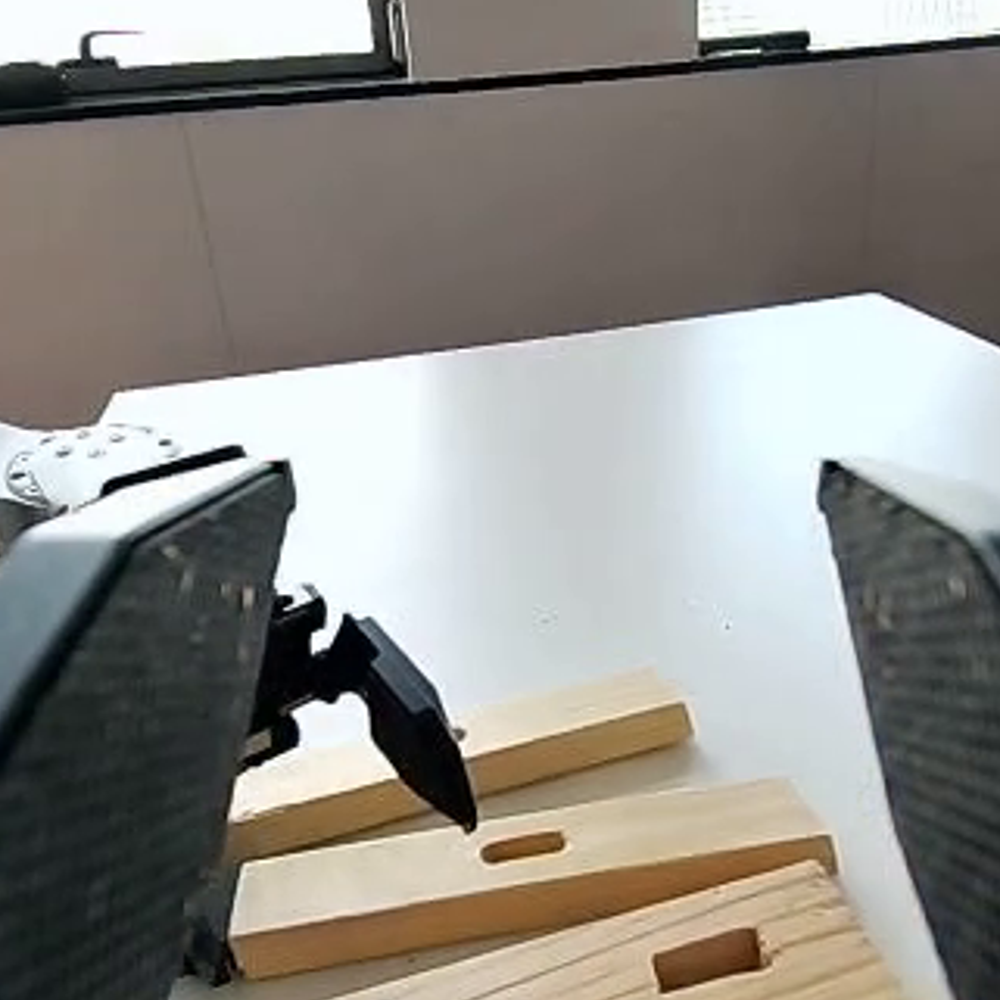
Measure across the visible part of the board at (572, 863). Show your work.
True span ≈ 19.8 cm
Edges: (231, 924), (817, 820)
Apparent span = sqrt((817 - 231)^2 + (924 - 820)^2) = 595 px
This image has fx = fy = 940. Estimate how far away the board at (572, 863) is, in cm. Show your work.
Distance from the camera = focal length * true span / apparent span = 940 * 19.8 / 595 = 31.3 cm
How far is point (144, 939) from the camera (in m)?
0.072
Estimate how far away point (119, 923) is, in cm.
6.9
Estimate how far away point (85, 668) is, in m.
0.066
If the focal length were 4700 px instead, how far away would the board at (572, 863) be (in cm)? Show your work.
Distance from the camera = focal length * true span / apparent span = 4700 * 19.8 / 595 = 156.4 cm
